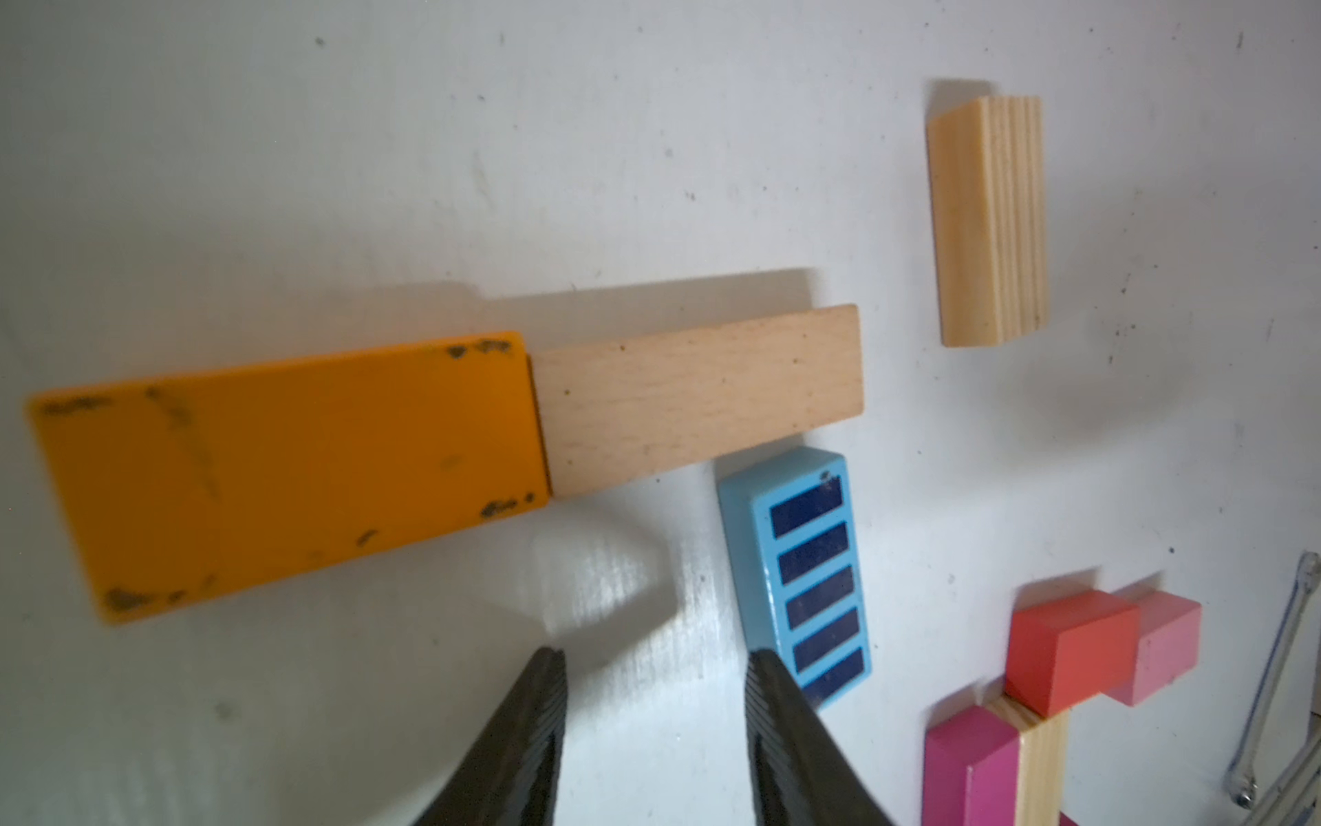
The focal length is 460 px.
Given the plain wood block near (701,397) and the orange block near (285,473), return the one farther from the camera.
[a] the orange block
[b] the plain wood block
[b] the plain wood block
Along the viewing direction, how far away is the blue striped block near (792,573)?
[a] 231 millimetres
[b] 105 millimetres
[b] 105 millimetres
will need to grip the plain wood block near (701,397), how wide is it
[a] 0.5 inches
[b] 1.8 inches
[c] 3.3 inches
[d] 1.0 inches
[d] 1.0 inches
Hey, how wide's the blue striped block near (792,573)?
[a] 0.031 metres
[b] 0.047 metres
[a] 0.031 metres
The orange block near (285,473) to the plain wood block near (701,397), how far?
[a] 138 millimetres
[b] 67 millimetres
[b] 67 millimetres
